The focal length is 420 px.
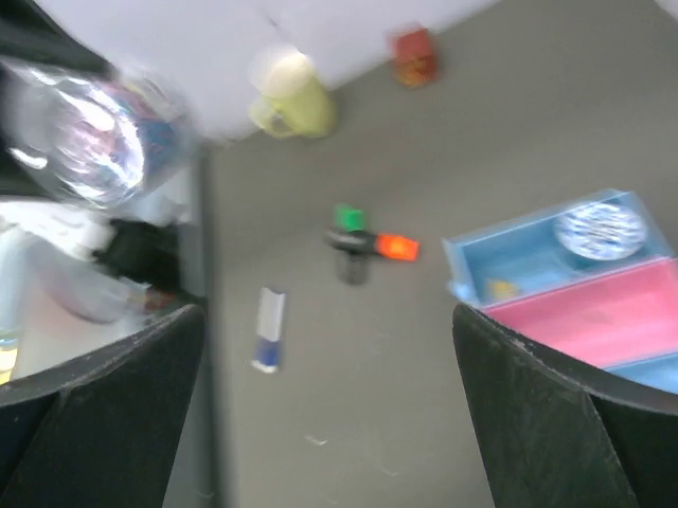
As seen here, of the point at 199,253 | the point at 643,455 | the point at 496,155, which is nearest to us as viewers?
the point at 643,455

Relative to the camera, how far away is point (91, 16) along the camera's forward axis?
0.62 meters

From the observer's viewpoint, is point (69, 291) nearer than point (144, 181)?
No

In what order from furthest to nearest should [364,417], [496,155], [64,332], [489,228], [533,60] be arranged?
1. [64,332]
2. [533,60]
3. [496,155]
4. [489,228]
5. [364,417]

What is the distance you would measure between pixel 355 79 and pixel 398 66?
113mm

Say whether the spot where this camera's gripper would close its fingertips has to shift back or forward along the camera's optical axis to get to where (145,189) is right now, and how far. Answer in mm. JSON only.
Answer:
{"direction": "forward", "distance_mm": 30}

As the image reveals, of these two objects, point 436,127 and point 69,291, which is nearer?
point 436,127

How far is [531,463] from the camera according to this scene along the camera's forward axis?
0.299 feet

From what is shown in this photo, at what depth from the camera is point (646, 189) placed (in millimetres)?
443

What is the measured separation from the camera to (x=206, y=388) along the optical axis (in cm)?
57.3

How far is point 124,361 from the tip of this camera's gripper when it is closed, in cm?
7.2

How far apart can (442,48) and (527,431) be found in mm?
676

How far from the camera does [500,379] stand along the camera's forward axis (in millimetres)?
107

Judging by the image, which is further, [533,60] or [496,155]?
[533,60]

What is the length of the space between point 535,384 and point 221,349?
0.55 m

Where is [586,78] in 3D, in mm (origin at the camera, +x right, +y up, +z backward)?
(317, 229, -525)

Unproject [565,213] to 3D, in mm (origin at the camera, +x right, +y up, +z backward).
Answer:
(218, 43, -397)

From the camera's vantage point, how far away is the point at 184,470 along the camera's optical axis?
1.723 feet

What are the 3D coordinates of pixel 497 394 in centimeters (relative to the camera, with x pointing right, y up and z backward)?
(4.2, -3.6, -10.9)

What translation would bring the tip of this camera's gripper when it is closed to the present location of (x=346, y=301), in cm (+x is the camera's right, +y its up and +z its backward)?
(1.4, -3.6, -38.7)

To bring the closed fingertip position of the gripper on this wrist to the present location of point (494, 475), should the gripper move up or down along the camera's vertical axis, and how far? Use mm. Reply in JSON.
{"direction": "down", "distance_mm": 39}

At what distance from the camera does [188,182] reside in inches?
29.99

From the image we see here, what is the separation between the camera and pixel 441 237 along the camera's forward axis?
0.52 m

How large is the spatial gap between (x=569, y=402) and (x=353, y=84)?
699 mm

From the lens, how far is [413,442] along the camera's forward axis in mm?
436

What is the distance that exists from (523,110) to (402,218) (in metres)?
0.21

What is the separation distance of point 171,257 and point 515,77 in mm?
562
